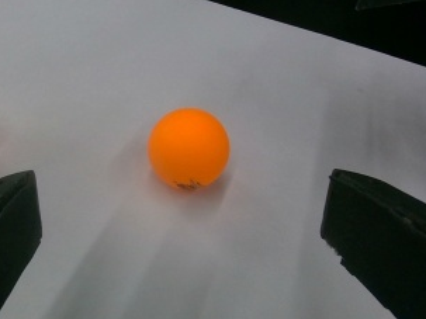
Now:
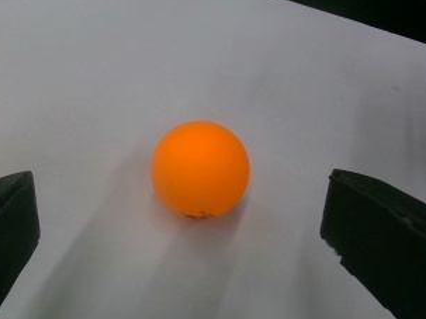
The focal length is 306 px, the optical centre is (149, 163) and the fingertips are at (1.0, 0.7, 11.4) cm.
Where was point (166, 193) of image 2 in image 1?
[161, 166]
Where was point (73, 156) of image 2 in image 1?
[82, 144]
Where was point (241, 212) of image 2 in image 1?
[225, 188]
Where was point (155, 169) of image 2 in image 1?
[152, 149]
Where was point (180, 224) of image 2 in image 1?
[174, 197]
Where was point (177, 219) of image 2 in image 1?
[172, 194]
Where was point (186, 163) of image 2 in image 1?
[177, 140]
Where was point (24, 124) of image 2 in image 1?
[39, 118]
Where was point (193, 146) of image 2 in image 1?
[183, 127]
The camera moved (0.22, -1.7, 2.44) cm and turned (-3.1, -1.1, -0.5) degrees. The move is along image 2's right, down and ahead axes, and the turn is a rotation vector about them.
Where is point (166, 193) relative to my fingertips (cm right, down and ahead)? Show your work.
Match in image 1: (161, 166)
Lens distortion: small
Without the rotation = (161, 166) rotated by (3.1, 1.1, 0.5) degrees = (167, 150)
Shift in y = 150 - 193 = -43 px
Pixels from centre = 150 - 163 = -13 px
Depth = (focal length × move down - pixels from centre × move ahead) / shift = (306 × (-1.7) - (-13) × 2.44) / (-43) = (-520.2 - (-31.72)) / (-43) = -488.48 / (-43) = 11.4 cm
Right of the camera = (x - centre x) × depth / focal length = (166 - 149) × 11.4 / 306 = 0.6 cm
Down from the camera = (y - centre y) × depth / focal length = (193 - 163) × 11.4 / 306 = 1.1 cm
From the fingertips = (right, down, depth) - fingertips = (0.6, 1.1, 11.4) - (1.0, 0.7, 11.4) = (-0.4, 0.4, 0.0) cm
Between the fingers? yes
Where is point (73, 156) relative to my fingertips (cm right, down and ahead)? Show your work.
Match in image 1: (82, 144)
Lens distortion: small
Without the rotation = (82, 144) rotated by (3.1, 1.1, 0.5) degrees = (88, 127)
Shift in y = 127 - 156 = -29 px
Pixels from centre = 127 - 163 = -36 px
Depth = (focal length × move down - pixels from centre × move ahead) / shift = (306 × (-1.7) - (-36) × 2.44) / (-29) = (-520.2 - (-87.84)) / (-29) = -432.36 / (-29) = 14.9 cm
Right of the camera = (x - centre x) × depth / focal length = (73 - 149) × 14.9 / 306 = -3.7 cm
Down from the camera = (y - centre y) × depth / focal length = (156 - 163) × 14.9 / 306 = -0.3 cm
From the fingertips = (right, down, depth) - fingertips = (-3.7, -0.3, 14.9) - (1.0, 0.7, 11.4) = (-4.7, -1.0, 3.5) cm
Between the fingers? no
